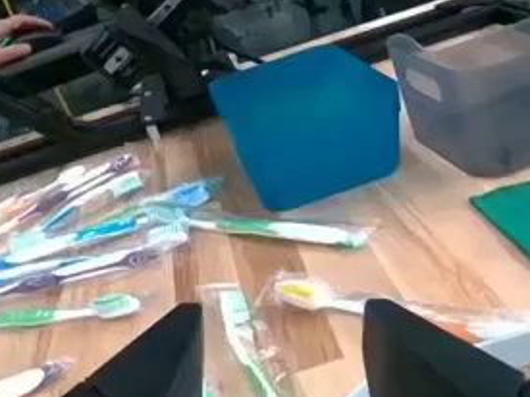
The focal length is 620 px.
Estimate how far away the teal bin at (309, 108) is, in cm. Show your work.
True span: about 12.5 cm
Edges: (235, 150), (398, 95)
Span in the image = sqrt((398 - 235)^2 + (150 - 95)^2) = 172 px
Distance from the camera = focal length * true span / span in the image = 620 * 12.5 / 172 = 45.1 cm
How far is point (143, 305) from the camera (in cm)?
41.4
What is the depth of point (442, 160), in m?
0.471
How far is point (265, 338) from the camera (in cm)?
35.2
